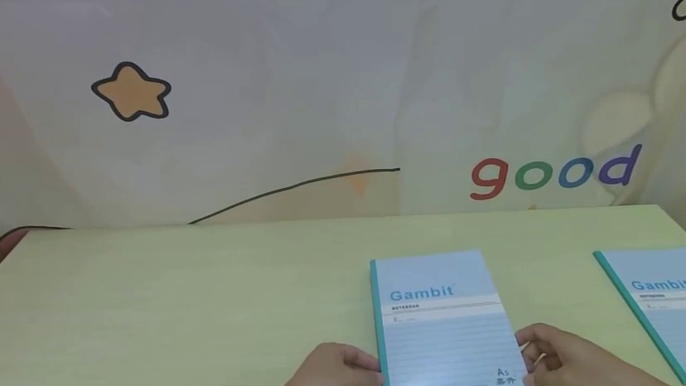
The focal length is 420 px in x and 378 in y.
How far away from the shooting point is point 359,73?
0.547 meters

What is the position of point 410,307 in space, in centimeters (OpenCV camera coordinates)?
(7.9, 14.8, 48.8)

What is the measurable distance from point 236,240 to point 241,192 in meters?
0.080

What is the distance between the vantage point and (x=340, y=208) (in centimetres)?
66.3

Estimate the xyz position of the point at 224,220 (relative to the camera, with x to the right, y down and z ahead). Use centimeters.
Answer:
(-18.5, 4.8, 67.4)

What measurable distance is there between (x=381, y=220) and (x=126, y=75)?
401 millimetres

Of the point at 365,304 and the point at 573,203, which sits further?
the point at 573,203

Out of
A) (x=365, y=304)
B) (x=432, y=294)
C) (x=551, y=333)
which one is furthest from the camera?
(x=365, y=304)

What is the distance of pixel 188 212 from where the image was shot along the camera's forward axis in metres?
0.667

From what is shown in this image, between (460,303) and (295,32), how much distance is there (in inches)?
15.87

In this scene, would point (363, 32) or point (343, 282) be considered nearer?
point (363, 32)

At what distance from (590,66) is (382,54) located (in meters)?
0.278

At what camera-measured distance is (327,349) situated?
410 millimetres

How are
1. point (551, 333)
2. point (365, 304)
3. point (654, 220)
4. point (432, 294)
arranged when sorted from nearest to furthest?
point (551, 333)
point (432, 294)
point (365, 304)
point (654, 220)

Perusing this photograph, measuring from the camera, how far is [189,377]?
0.468 metres

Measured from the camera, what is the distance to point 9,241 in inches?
26.47

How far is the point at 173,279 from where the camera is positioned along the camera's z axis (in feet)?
1.919

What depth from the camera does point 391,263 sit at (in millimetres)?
547

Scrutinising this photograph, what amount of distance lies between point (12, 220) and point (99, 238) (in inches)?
5.28

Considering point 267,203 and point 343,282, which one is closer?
point 343,282

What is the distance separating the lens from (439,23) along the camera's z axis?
515mm

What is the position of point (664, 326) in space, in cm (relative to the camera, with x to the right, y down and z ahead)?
(37.6, 17.4, 47.5)

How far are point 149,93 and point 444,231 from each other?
456 mm
